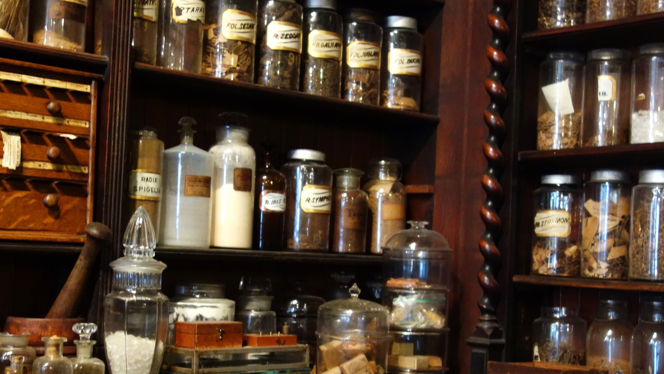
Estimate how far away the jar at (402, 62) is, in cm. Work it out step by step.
Edges: (403, 15), (402, 109)
True size ≈ 25.2 cm
Size in the image = sqrt((403 - 402)^2 + (109 - 15)^2) = 94 px
Focal length ≈ 1050 px
Depth = focal length * true size / size in the image = 1050 * 25.2 / 94 = 281.5 cm
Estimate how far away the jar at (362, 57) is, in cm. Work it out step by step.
Edges: (364, 9), (360, 102)
True size ≈ 25.7 cm
Size in the image = sqrt((364 - 360)^2 + (102 - 9)^2) = 93 px
Depth = focal length * true size / size in the image = 1050 * 25.7 / 93 = 290.2 cm
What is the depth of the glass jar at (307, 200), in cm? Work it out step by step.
Edges: (307, 149), (307, 250)
True size ≈ 26.8 cm
Size in the image = 250 - 149 = 101 px
Depth = focal length * true size / size in the image = 1050 * 26.8 / 101 = 278.6 cm
